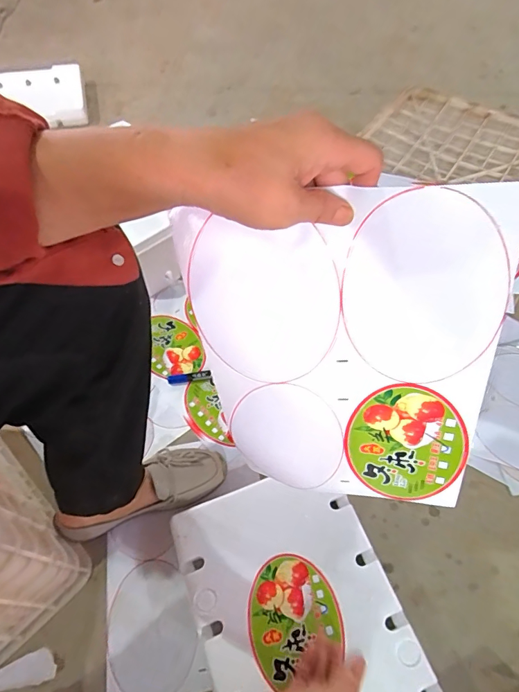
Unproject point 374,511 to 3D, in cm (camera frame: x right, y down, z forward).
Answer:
(17.5, 25.2, 60.9)

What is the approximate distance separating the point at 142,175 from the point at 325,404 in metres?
0.251

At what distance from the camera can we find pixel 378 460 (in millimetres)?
429

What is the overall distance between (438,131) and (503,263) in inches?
23.97

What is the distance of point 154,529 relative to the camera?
609mm

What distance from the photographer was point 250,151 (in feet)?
0.802

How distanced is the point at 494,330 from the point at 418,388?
8.5 cm

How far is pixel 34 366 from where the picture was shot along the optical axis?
0.351 meters

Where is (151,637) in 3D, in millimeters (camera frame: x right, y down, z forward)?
(-143, 388, 539)

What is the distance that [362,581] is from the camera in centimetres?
52.4

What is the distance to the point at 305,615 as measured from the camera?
50.5 centimetres

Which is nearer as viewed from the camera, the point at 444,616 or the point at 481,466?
the point at 444,616

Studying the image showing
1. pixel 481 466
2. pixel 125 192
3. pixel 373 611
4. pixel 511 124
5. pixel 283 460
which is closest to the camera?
pixel 125 192

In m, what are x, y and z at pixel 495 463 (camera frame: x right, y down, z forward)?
(0.386, 0.193, 0.648)

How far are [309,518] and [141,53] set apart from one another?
4.615 feet

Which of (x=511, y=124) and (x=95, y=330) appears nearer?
(x=95, y=330)

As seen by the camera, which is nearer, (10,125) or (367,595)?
(10,125)

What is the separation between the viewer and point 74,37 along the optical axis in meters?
1.418

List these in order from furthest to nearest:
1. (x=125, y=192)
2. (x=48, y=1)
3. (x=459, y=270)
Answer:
(x=48, y=1) > (x=459, y=270) > (x=125, y=192)

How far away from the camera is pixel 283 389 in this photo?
0.394 metres

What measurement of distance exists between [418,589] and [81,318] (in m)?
0.559

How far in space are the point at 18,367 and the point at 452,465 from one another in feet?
1.325

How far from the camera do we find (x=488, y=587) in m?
0.548
